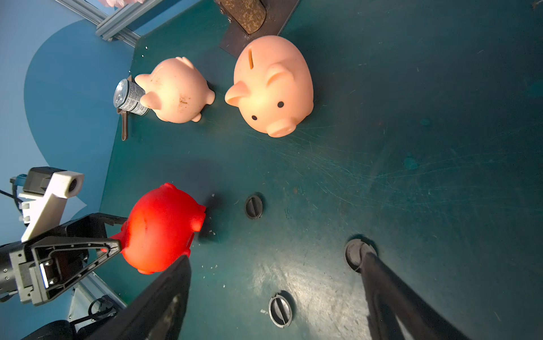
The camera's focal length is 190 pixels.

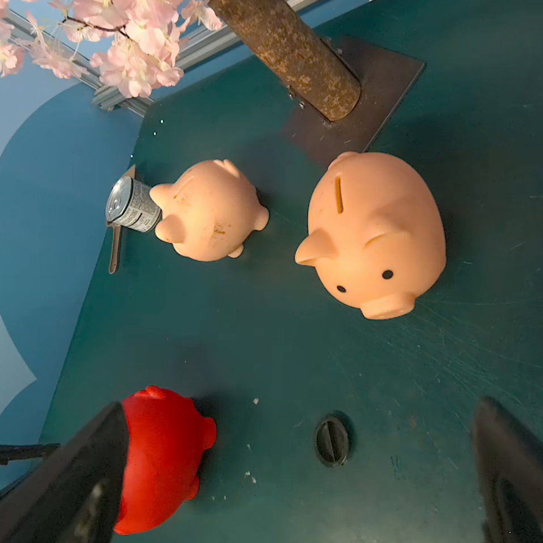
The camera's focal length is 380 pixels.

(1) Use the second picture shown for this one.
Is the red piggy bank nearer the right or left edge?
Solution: Left
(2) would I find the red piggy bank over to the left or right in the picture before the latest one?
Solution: Left
